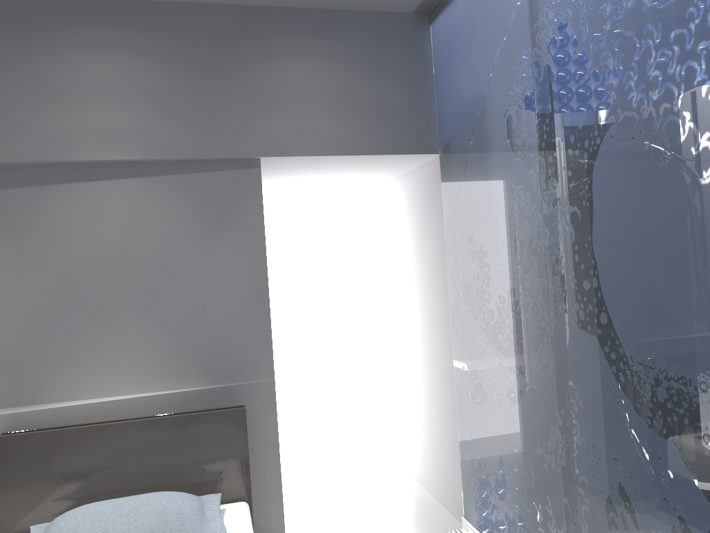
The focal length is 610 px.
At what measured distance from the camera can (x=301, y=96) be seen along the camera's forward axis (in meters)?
3.09

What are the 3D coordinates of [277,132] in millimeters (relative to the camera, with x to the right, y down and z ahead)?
(-384, -666, 3051)

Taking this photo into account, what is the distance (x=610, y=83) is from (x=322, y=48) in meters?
1.68

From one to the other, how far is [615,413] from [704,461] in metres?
0.35

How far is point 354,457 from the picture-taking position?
4640mm

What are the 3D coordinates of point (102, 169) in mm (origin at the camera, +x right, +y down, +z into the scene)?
(-1186, -454, 2885)

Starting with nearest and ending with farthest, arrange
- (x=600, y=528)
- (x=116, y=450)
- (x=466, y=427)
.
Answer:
(x=600, y=528) < (x=116, y=450) < (x=466, y=427)

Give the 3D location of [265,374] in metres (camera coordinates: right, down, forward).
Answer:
(-0.44, 0.53, 3.04)

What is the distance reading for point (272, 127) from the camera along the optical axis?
3044 mm

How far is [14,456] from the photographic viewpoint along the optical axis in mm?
2576

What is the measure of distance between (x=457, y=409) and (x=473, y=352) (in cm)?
41

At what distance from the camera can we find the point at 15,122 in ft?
9.00

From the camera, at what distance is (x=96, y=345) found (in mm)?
2865

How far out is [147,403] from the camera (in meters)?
2.85

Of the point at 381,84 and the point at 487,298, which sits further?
the point at 381,84

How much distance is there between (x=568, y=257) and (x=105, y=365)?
211 centimetres

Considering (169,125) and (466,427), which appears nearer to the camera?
(169,125)

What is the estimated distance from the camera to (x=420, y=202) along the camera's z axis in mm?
3646

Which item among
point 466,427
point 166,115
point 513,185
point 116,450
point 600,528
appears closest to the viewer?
point 600,528

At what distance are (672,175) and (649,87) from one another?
0.85 feet

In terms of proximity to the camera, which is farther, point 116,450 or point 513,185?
point 116,450

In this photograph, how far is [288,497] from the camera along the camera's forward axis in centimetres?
391

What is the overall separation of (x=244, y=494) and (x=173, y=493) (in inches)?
16.4
